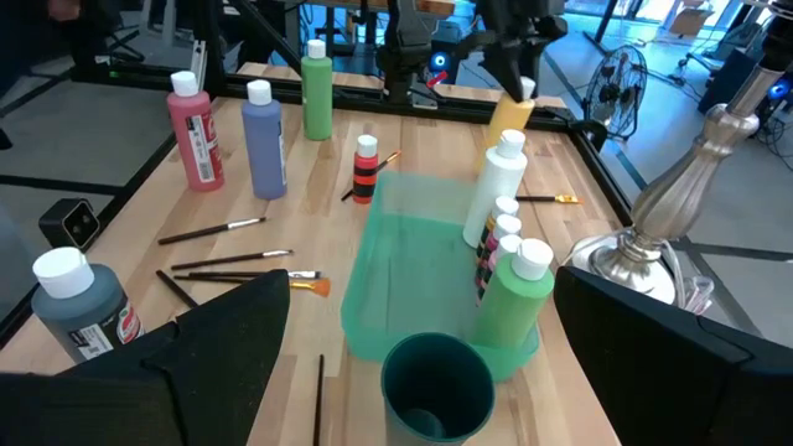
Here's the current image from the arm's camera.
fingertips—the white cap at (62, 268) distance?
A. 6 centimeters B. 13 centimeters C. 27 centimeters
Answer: C
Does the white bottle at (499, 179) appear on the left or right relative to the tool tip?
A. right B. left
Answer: A
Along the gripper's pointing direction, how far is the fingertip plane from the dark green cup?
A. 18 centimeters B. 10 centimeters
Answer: A
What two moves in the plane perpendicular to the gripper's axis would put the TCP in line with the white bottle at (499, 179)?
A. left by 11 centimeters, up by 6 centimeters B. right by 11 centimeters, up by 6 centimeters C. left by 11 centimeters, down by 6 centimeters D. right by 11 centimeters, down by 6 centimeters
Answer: D
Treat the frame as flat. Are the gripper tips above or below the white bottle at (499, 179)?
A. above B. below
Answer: B
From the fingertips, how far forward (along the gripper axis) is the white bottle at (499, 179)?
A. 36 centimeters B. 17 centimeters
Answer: A
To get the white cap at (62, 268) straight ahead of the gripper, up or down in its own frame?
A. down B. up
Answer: A
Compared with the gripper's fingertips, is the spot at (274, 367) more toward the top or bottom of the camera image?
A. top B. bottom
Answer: B
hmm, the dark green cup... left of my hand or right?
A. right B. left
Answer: A
